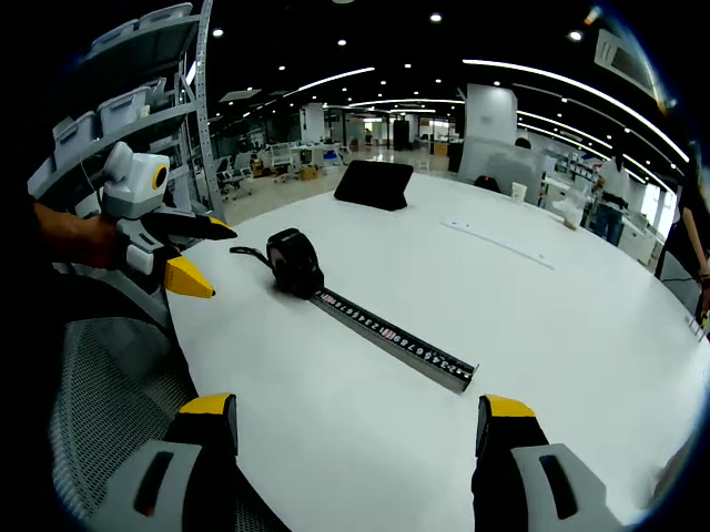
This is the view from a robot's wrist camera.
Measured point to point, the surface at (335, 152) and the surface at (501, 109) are 3488 mm apart.
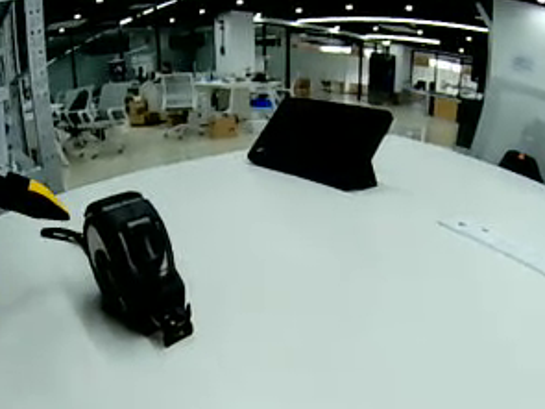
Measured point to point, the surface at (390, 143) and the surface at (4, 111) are 1061 mm apart.
